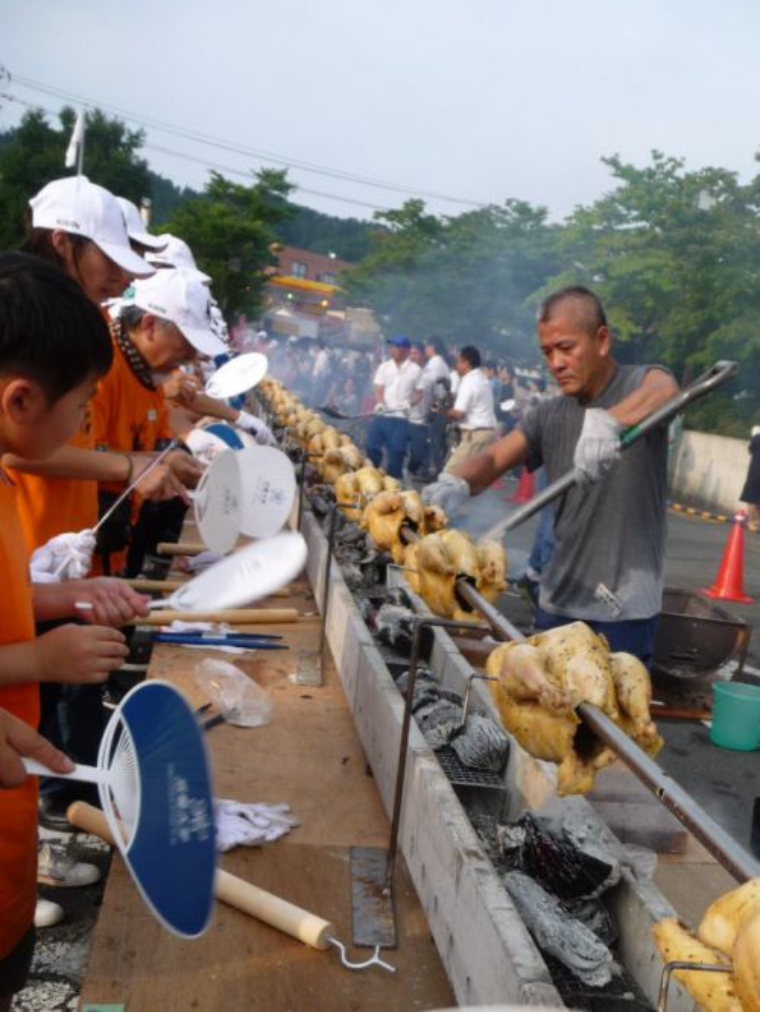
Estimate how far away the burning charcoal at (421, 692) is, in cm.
384.2
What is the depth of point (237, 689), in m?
3.65
